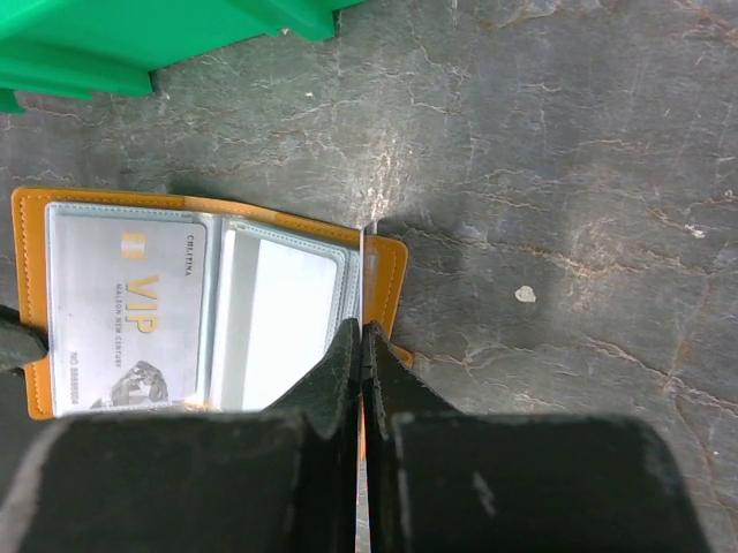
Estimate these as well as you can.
Q: I want to know how far pixel 431,90 is from the camera.
[a] 69mm
[b] 161mm
[c] 105mm
A: b
Q: How far from pixel 550,96 is pixel 647,320?
[a] 157mm
[b] 43mm
[c] 83mm
[d] 23mm
A: c
Q: How much farther from the viewer is pixel 99,46 than pixel 706,130?
A: 21mm
Q: How far is it from pixel 99,46 over to pixel 616,228?
[a] 134mm
[b] 189mm
A: b
Q: Please give distance of pixel 80,152 from pixel 706,130.
[a] 26mm
[b] 263mm
[c] 56mm
[d] 122mm
A: b
Q: How far into the scene is pixel 80,152, counting from the camera?
[a] 224mm
[b] 112mm
[c] 28mm
[d] 56mm
A: a
Q: I need to know if pixel 550,96 is closer than 400mm to the camera.
[a] Yes
[b] No
A: a
Q: How much distance separates the camera from pixel 616,228?
[a] 249mm
[b] 150mm
[c] 413mm
[d] 686mm
A: b
